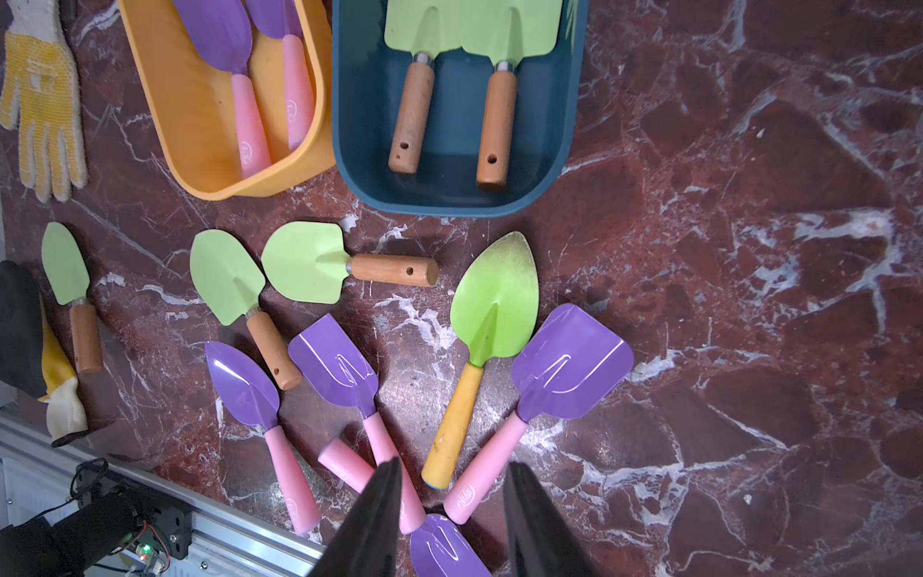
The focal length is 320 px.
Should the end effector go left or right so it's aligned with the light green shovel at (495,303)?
right
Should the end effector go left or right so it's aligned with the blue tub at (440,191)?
left
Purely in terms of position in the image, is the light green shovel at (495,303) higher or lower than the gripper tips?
higher
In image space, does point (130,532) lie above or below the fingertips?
below
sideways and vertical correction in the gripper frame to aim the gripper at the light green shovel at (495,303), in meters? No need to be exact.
right by 0.04 meters, then down by 0.05 meters
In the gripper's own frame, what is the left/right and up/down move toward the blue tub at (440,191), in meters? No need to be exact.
left by 0.01 meters, then up by 0.03 meters
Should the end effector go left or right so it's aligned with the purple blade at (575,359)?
right
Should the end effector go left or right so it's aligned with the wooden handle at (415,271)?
left
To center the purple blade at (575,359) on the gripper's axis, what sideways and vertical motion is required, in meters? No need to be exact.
right by 0.10 meters, then down by 0.07 meters
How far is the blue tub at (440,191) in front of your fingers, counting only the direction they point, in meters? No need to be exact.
approx. 0.22 meters
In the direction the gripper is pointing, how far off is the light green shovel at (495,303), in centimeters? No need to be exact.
approx. 18 centimeters
